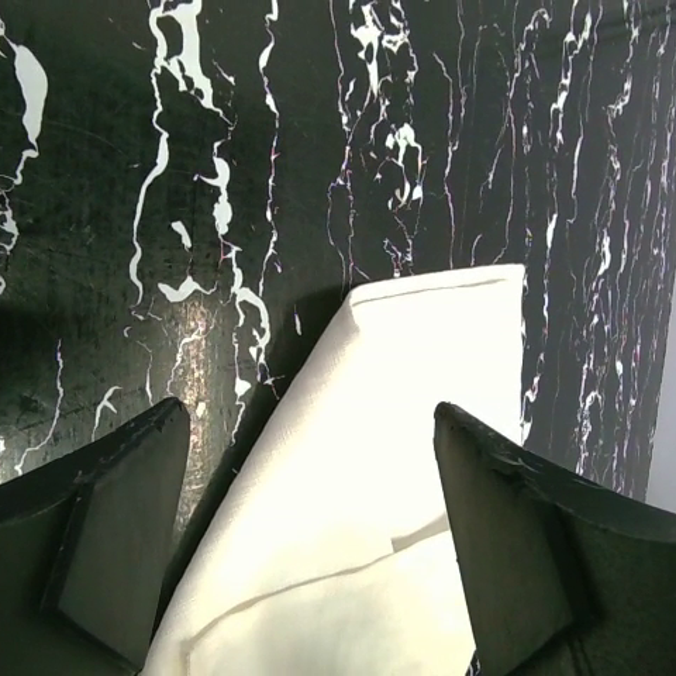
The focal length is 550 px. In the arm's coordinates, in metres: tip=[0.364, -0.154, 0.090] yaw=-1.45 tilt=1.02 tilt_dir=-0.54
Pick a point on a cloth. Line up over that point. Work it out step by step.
Cloth: at (321, 571)
Spot straight below the gripper: (164, 374)
Gap right in the picture ≈ 0.087 m
Gap up in the picture ≈ -0.113 m
Picture right, in the arm's axes = (cos(yaw), sin(yaw)) = (cos(-1.45), sin(-1.45)) = (0.121, -0.993)
Picture up, in the arm's axes = (-sin(yaw), cos(yaw)) = (0.993, 0.121)
Move = gap right × picture right + gap up × picture up = 0.087 × (0.121, -0.993) + (-0.113) × (0.993, 0.121) = (-0.102, -0.100) m
Goal = tip + move = (0.364, -0.154) + (-0.102, -0.100) = (0.262, -0.254) m
Length of the move = √((-0.102)² + (-0.100)²) = 0.143 m
Lined up already (within 0.02 m)? 0.143 ≥ 0.02, so no
